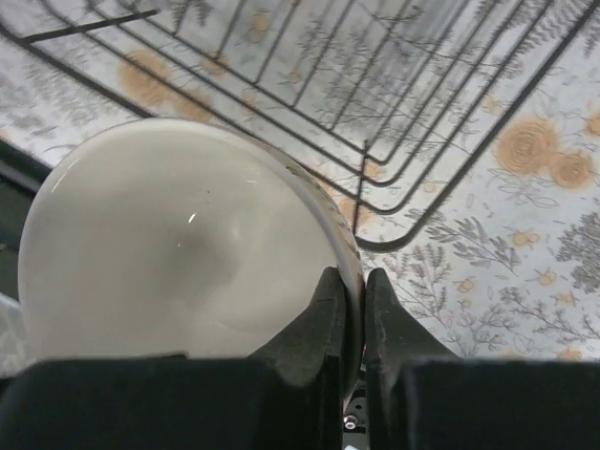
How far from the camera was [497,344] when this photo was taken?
40.6 cm

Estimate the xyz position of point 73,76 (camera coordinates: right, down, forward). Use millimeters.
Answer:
(-170, -113, 366)

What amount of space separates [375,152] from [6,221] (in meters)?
0.334

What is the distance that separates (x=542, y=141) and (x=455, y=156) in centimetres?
6.5

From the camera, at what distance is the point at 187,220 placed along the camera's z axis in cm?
17.8

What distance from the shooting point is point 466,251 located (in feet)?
1.211

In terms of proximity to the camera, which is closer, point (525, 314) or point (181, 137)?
point (181, 137)

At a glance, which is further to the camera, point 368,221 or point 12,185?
point 12,185

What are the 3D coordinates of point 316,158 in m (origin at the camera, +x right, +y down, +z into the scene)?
(0.014, -0.052, 0.358)

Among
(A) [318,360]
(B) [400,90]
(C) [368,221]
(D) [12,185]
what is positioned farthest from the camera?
(D) [12,185]

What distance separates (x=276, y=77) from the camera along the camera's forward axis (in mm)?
336

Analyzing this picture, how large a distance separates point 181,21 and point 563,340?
1.362 feet

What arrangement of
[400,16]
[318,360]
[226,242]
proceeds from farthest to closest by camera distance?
[400,16]
[226,242]
[318,360]

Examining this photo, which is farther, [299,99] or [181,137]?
[299,99]

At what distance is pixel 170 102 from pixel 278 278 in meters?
0.232

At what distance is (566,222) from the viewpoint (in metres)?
0.341

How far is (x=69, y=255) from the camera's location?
0.543ft

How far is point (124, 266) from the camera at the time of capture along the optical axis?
177 millimetres

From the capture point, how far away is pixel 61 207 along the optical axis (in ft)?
0.511

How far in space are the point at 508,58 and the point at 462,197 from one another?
0.109m

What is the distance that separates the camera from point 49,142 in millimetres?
396

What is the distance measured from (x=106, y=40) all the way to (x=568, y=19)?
32.5 centimetres

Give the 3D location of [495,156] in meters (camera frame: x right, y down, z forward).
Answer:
(0.149, -0.052, 0.329)
